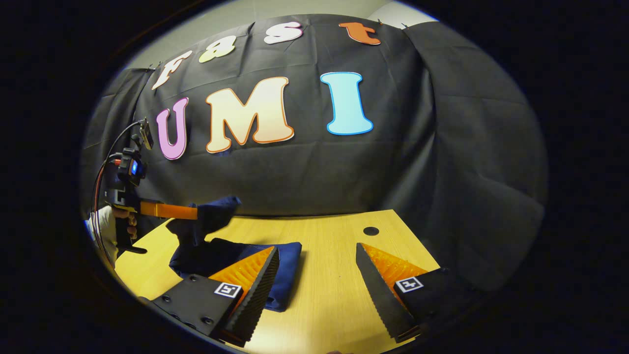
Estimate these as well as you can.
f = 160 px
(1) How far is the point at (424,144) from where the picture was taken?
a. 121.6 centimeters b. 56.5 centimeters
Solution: b. 56.5 centimeters
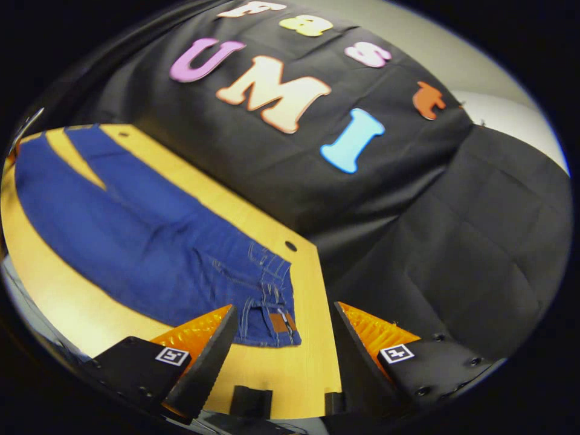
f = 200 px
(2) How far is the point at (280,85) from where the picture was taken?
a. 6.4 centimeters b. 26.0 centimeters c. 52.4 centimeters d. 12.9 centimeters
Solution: c. 52.4 centimeters
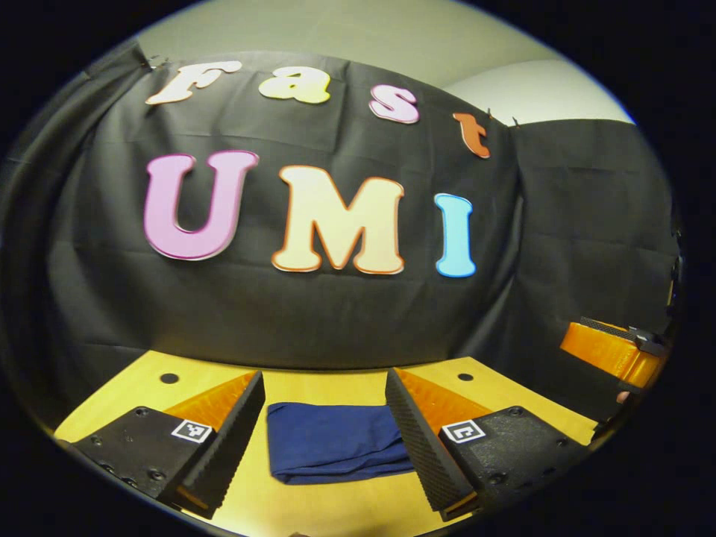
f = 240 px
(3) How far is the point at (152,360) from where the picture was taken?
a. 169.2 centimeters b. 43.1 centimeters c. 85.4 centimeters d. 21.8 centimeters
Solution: b. 43.1 centimeters
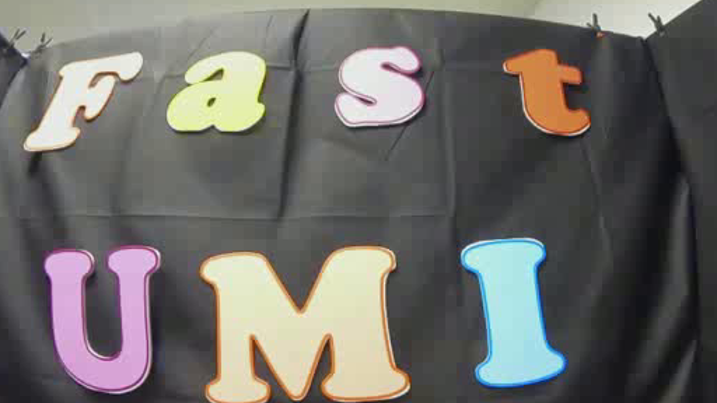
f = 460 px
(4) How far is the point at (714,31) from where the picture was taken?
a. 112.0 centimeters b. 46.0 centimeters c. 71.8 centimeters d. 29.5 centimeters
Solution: c. 71.8 centimeters
